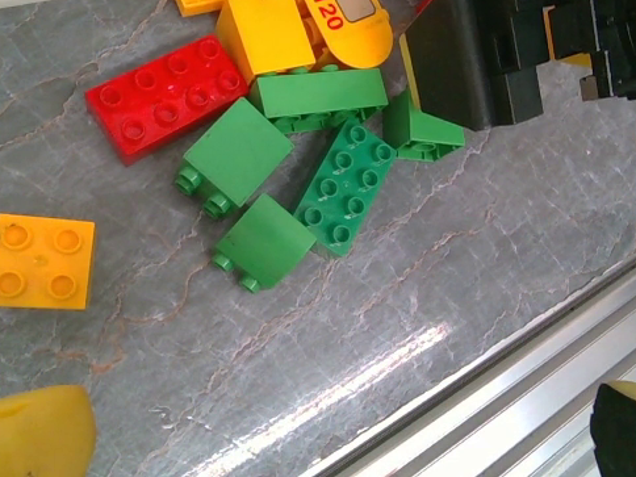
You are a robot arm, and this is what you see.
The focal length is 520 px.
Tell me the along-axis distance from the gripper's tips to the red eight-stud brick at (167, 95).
About 15.5 centimetres.
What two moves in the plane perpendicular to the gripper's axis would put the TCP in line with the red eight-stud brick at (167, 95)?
Left: 7.5 centimetres; up: 2.2 centimetres.
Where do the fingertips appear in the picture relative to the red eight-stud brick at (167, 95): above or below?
Below.
